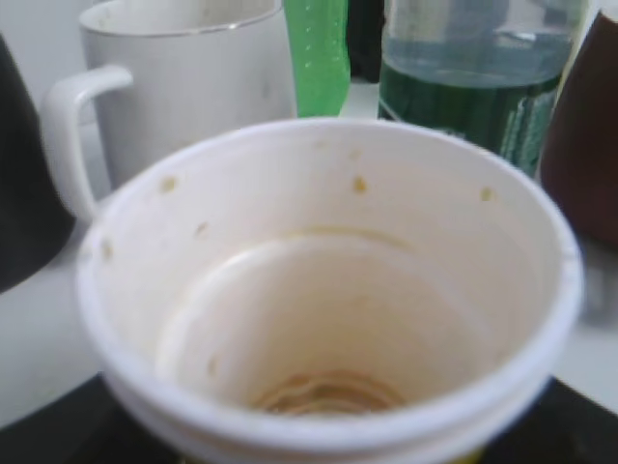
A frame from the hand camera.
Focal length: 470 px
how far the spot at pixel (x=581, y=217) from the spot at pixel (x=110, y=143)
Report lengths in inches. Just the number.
7.5
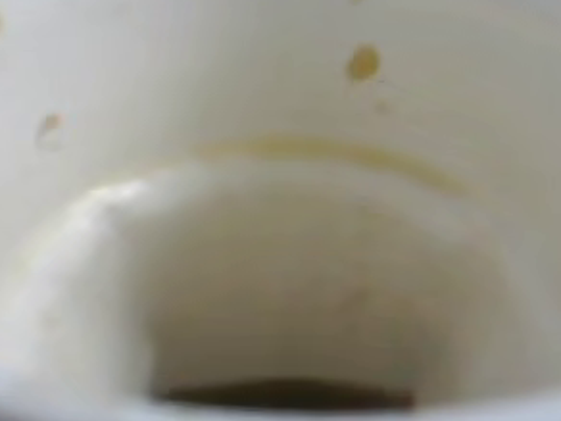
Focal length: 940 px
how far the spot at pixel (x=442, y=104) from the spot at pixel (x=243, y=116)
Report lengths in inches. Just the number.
0.9
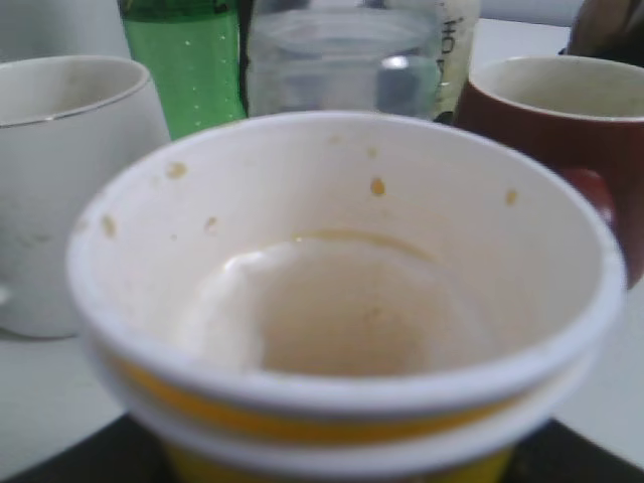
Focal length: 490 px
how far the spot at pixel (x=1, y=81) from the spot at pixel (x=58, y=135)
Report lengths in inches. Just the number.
2.9
